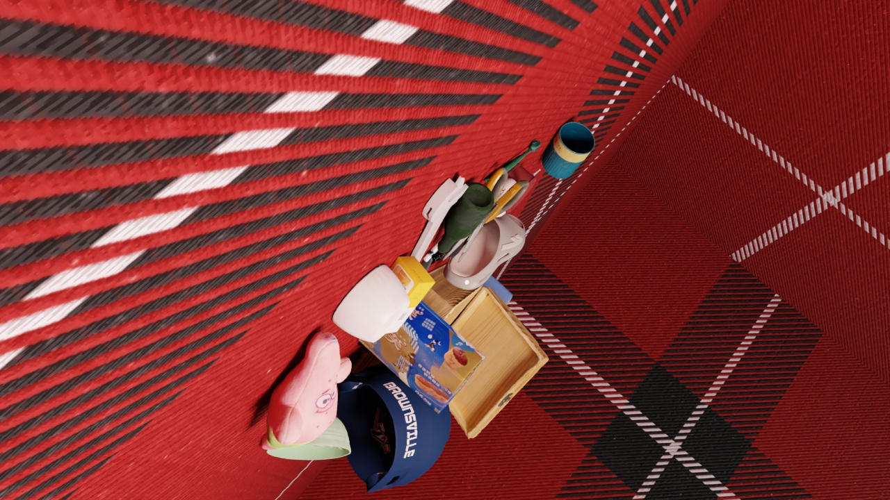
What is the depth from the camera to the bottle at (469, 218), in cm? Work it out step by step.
Opposite edges: (487, 188), (438, 252)
Actual size across the line of sight ~ 13.4 cm
Apparent size = sqrt((487 - 438)**2 + (252 - 188)**2) = 81 px
Focal length ~ 640 px
Distance = focal length * actual size / apparent size = 640 * 13.4 / 81 = 105.9 cm
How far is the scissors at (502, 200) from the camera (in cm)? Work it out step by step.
Opposite edges: (522, 168), (444, 258)
Actual size across the line of sight ~ 21.6 cm
Apparent size = sqrt((522 - 444)**2 + (258 - 168)**2) = 119 px
Distance = focal length * actual size / apparent size = 640 * 21.6 / 119 = 116.2 cm
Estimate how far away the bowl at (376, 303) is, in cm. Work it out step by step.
Opposite edges: (396, 276), (346, 332)
Actual size across the line of sight ~ 11.2 cm
Apparent size = sqrt((396 - 346)**2 + (332 - 276)**2) = 75 px
Distance = focal length * actual size / apparent size = 640 * 11.2 / 75 = 95.6 cm
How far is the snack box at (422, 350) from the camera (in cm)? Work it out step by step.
Opposite edges: (362, 341), (440, 412)
Actual size across the line of sight ~ 18.6 cm
Apparent size = sqrt((440 - 362)**2 + (412 - 341)**2) = 105 px
Distance = focal length * actual size / apparent size = 640 * 18.6 / 105 = 113.4 cm
